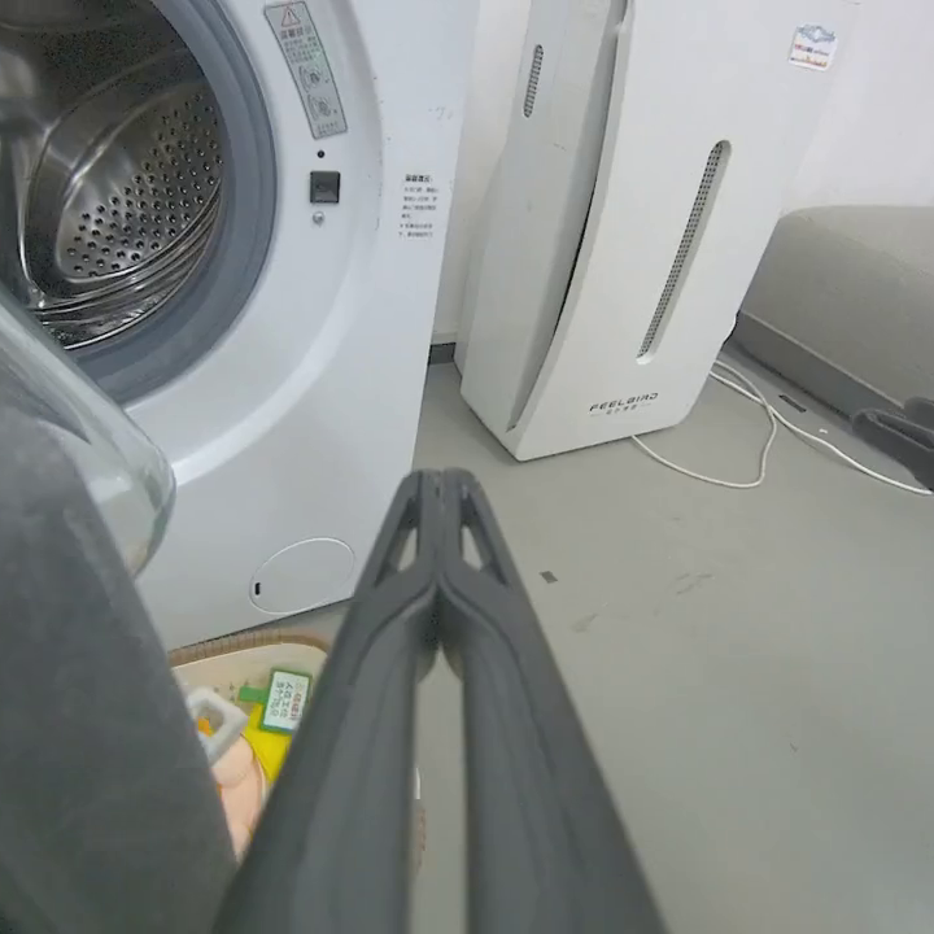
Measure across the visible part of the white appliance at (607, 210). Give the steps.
Real size ≈ 40.9 cm
Endpoints: (492, 184), (763, 247)
Apparent size = √((763 - 492)² + (247 - 184)²) = 278 px
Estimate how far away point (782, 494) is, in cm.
106.0
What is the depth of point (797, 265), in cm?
129.2
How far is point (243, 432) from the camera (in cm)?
53.7
